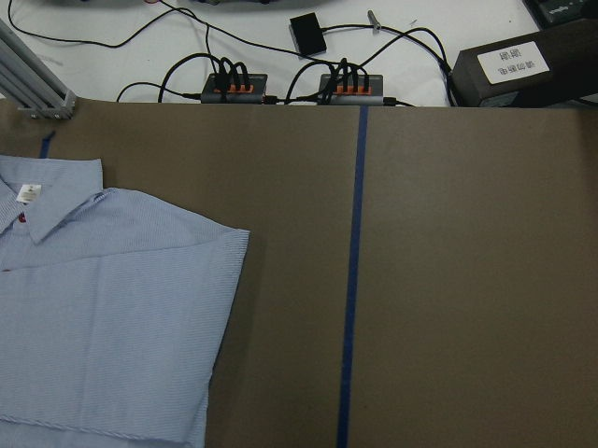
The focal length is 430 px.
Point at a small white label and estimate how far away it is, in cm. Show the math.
Position in the image: (519, 61)
Edges: (484, 70), (541, 55)
Size in pixels = sqrt((541 - 484)**2 + (70 - 55)**2) = 59 px
Actual size ~ 7.9 cm
Distance = focal length * actual size / size in pixels = 430 * 7.9 / 59 = 57.6 cm
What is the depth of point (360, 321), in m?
0.45
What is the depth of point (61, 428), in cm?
43.5
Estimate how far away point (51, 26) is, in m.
0.76
